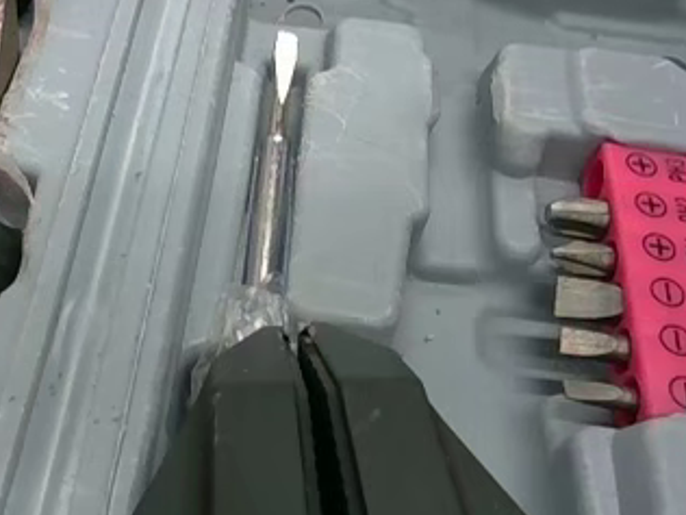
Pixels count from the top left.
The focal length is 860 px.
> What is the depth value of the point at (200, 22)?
About 13.8 cm from the camera.
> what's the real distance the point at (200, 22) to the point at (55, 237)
Around 4.7 cm, point to point.
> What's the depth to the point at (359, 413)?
About 7.8 cm from the camera.
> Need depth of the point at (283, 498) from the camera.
Approximately 6.7 cm.
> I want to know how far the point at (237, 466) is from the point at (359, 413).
About 1.3 cm apart.
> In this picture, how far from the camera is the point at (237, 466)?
Around 7.1 cm.
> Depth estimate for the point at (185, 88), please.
Its depth is about 13.0 cm.
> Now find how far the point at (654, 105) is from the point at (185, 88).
7.5 cm or so.
